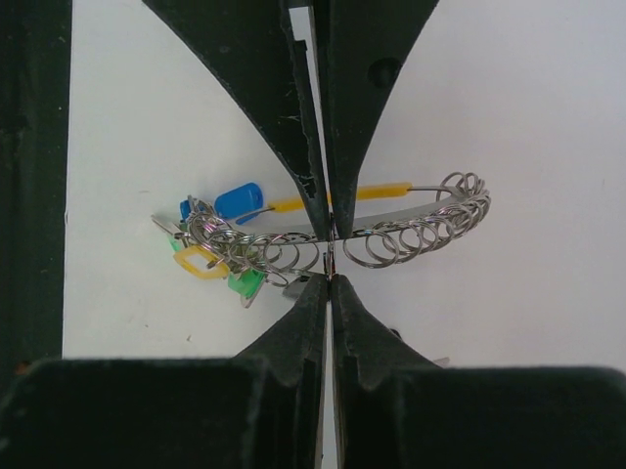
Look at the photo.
Query: Depth of the point at [608, 195] from the viewer? In cm, please.
Result: approximately 46.3 centimeters
Query: Estimate how far from the lens the point at [547, 315] is. In cm, please.
Result: approximately 42.6 centimeters
Query: Compared to the point at [34, 268], how much farther from the lens is the point at [607, 252]? In cm, please.
Result: approximately 23.1 centimeters
Query: What depth would a depth sensor at the camera report for the point at [515, 35]? In cm, please.
Result: approximately 38.5 centimeters
Query: Could you figure out which of the point at [141, 226] and the point at [511, 425] is farther away?
Result: the point at [141, 226]
